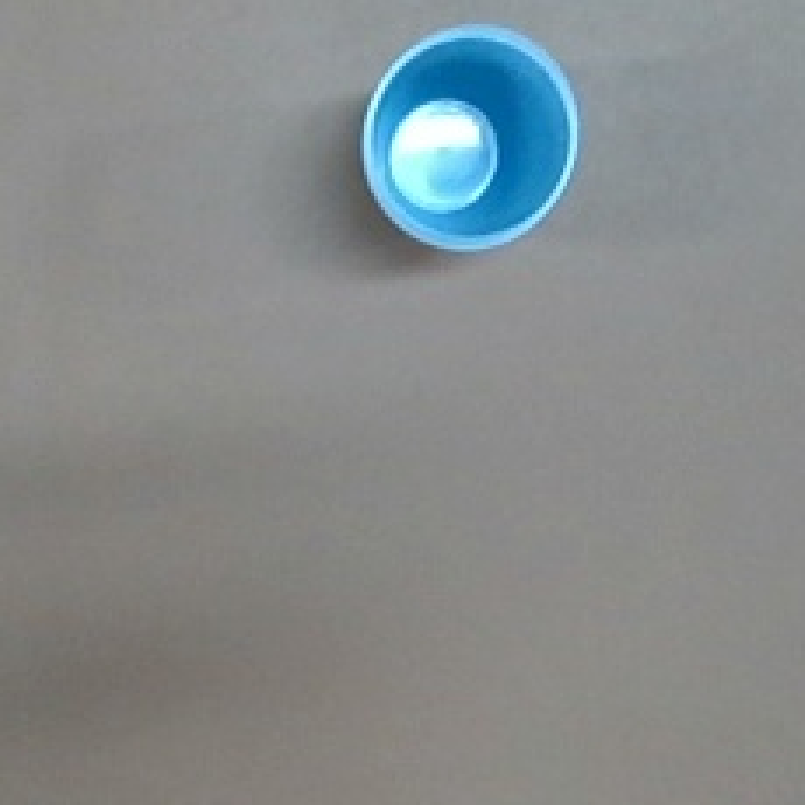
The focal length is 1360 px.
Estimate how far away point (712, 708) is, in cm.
63.9
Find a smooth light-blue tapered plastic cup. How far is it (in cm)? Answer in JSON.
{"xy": [474, 117], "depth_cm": 58.5}
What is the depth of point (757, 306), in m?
0.606
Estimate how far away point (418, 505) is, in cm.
62.9
